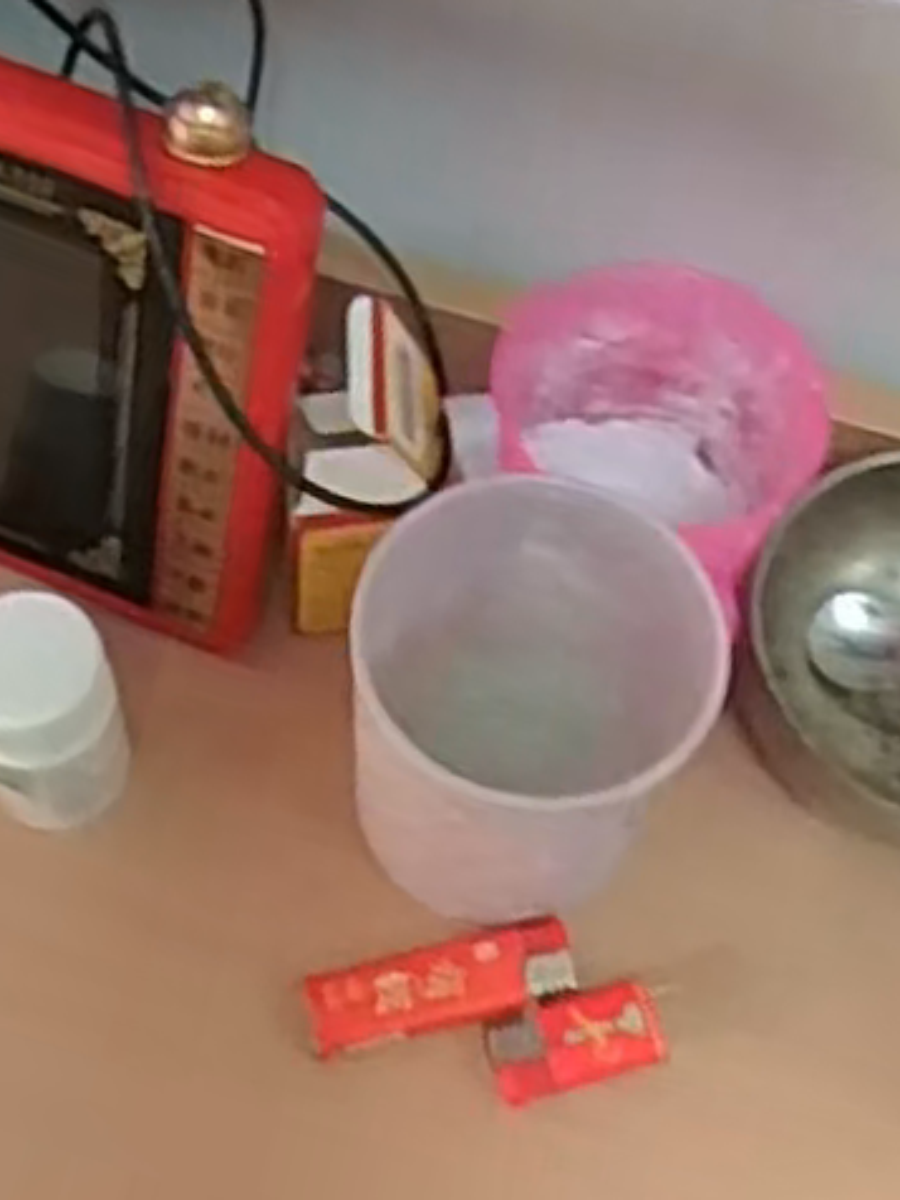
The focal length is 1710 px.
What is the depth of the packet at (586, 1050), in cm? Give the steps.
Edges: (489, 1064), (658, 1013)
True span ≈ 4.9 cm
Span in the image = sqrt((658 - 489)^2 + (1064 - 1013)^2) = 177 px
Depth = focal length * true span / span in the image = 1710 * 4.9 / 177 = 47.3 cm
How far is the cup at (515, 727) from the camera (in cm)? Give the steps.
Edges: (532, 476), (532, 918)
True span ≈ 12.0 cm
Span in the image = 918 - 476 = 442 px
Depth = focal length * true span / span in the image = 1710 * 12.0 / 442 = 46.4 cm
